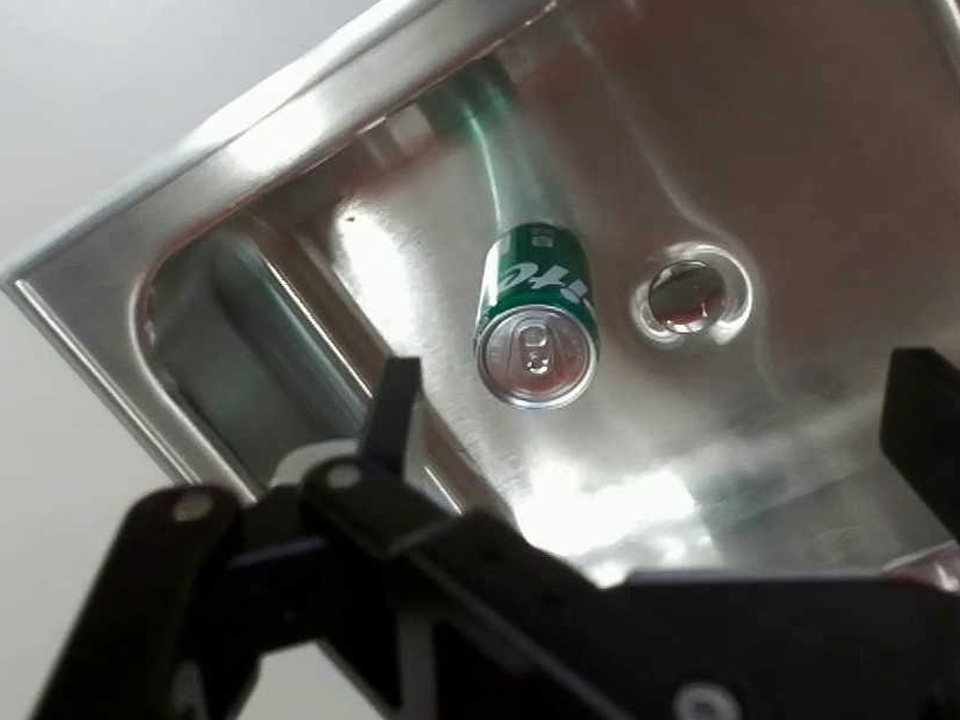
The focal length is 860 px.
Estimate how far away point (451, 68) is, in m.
0.315
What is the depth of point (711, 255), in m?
0.462
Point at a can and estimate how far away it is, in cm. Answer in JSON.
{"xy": [534, 331], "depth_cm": 37.4}
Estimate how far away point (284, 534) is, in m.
0.114
